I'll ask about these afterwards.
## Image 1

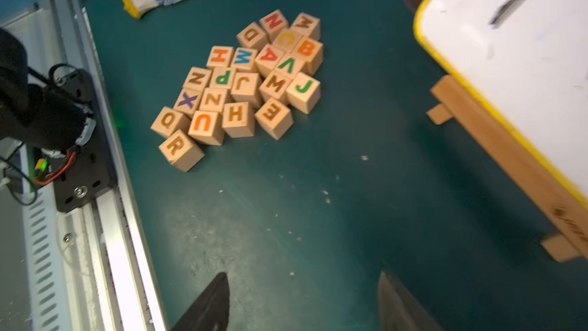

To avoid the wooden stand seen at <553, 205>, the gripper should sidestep left.
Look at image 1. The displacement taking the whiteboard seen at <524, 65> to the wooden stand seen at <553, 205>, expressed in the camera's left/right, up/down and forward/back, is 2 cm right, 11 cm down and 1 cm back.
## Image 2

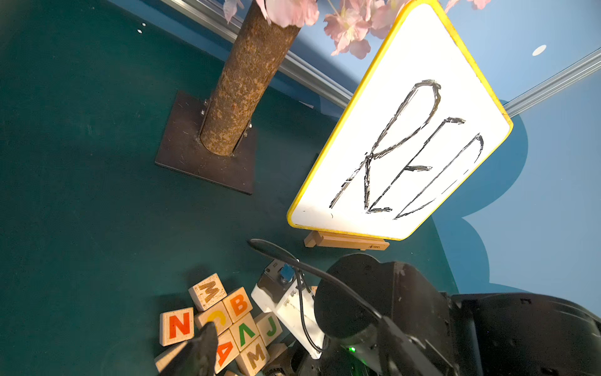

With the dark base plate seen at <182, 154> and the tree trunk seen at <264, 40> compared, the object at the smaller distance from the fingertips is the tree trunk.
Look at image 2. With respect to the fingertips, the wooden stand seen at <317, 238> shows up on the right side of the frame.
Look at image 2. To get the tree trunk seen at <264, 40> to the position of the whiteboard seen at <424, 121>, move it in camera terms 20 cm right, 5 cm down and 7 cm forward.
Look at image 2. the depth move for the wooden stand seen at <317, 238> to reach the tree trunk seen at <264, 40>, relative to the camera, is closer
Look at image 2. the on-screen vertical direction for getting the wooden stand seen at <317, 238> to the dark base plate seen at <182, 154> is up
